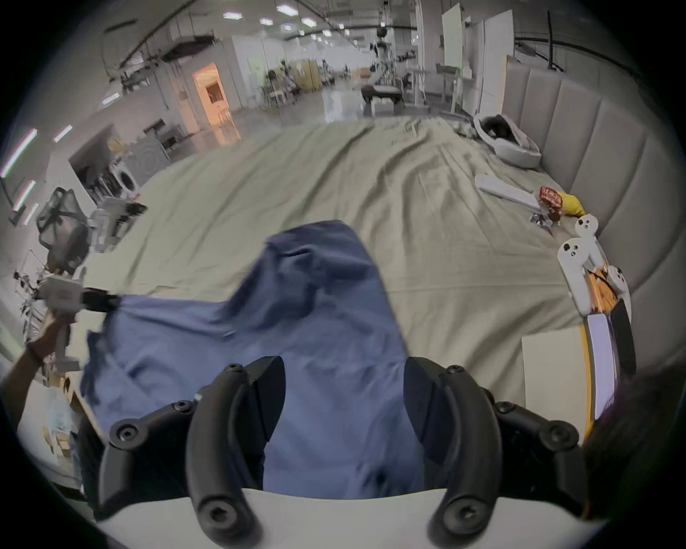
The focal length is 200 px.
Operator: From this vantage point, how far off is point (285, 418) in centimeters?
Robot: 15.8
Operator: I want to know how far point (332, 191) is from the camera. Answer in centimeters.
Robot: 34.4
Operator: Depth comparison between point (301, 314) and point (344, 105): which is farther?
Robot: point (344, 105)
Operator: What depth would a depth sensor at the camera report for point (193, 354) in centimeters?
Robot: 19.8
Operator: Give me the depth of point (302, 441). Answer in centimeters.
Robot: 14.4
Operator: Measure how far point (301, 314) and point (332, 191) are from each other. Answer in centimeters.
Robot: 23.1
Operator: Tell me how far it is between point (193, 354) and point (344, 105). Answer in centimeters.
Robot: 434.5
